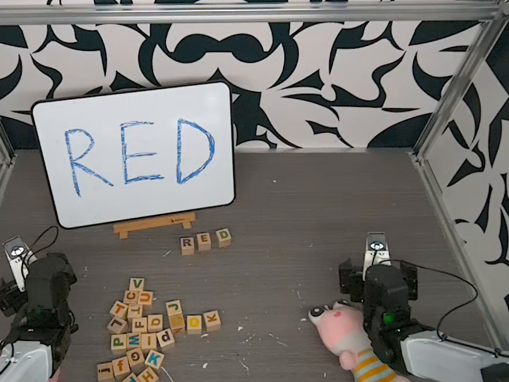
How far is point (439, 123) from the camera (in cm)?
117.1
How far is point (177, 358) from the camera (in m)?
0.875
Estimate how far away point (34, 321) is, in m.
0.680
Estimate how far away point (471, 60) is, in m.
1.028
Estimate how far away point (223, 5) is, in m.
0.945
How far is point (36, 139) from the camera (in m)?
0.906
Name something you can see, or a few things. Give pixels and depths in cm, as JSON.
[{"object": "wooden block green J", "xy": [173, 308], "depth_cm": 90.6}, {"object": "wooden block brown K", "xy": [212, 321], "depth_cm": 89.2}, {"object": "wooden block purple p", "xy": [166, 340], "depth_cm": 86.6}, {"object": "white board reading RED", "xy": [124, 156], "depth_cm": 95.3}, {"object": "wooden block blue K", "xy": [154, 359], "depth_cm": 84.1}, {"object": "wooden block red f", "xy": [121, 367], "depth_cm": 83.5}]
